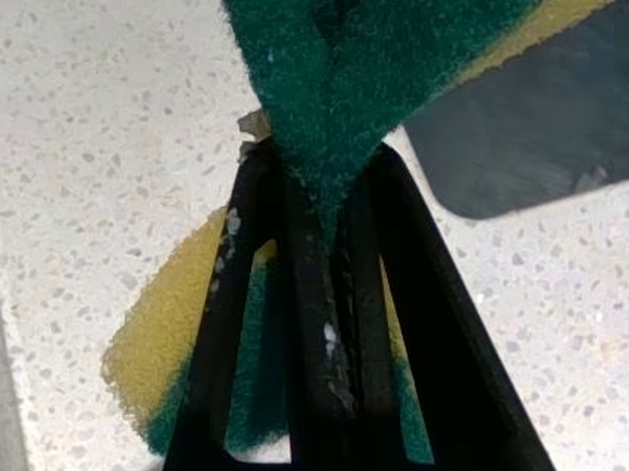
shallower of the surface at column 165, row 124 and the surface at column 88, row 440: surface at column 88, row 440
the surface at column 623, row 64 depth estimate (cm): 65.8
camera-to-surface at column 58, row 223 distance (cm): 33.4
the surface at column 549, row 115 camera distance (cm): 63.0
